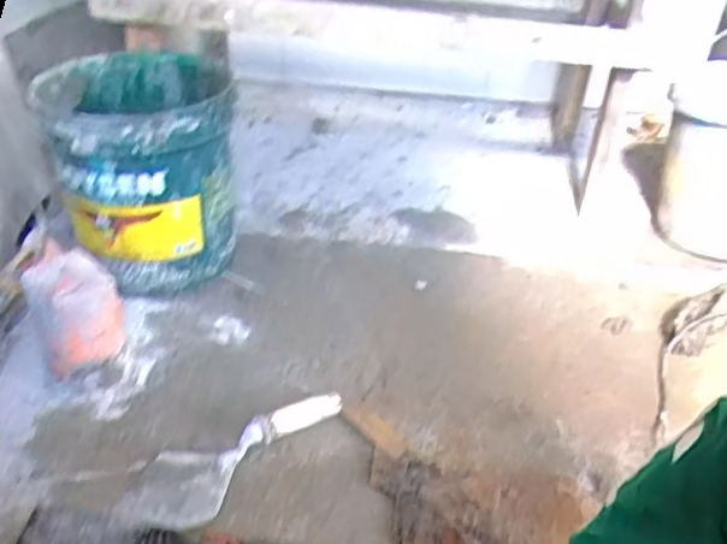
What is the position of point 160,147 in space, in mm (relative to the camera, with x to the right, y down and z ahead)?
(-280, -172, 969)

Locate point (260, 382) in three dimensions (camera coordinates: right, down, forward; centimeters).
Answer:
(-14.9, 16.0, 101.6)

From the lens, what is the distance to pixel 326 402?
940 mm

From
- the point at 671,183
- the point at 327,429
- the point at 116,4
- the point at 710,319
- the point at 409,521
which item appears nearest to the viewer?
the point at 409,521

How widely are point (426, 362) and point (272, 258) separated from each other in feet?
1.261

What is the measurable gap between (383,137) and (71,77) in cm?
76.5

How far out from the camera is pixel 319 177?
1538 millimetres

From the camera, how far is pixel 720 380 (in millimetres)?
1125

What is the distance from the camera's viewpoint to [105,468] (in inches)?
33.54

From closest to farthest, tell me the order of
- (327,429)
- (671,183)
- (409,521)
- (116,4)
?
(409,521) < (327,429) < (116,4) < (671,183)

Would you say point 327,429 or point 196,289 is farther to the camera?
point 196,289

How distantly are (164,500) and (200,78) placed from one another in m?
0.700

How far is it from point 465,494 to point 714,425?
1.659 ft

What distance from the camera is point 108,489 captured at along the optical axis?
2.707 feet

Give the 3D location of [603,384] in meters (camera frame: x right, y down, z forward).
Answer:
(0.366, 0.171, 1.068)

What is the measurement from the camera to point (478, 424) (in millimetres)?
971

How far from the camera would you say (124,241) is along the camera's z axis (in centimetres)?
104.7

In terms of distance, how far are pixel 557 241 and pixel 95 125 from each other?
982 millimetres

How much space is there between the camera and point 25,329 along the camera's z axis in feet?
3.407

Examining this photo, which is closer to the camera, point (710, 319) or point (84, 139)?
point (84, 139)

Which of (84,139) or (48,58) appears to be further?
(48,58)

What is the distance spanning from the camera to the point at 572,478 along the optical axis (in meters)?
0.908

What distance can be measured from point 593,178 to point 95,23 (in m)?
1.076
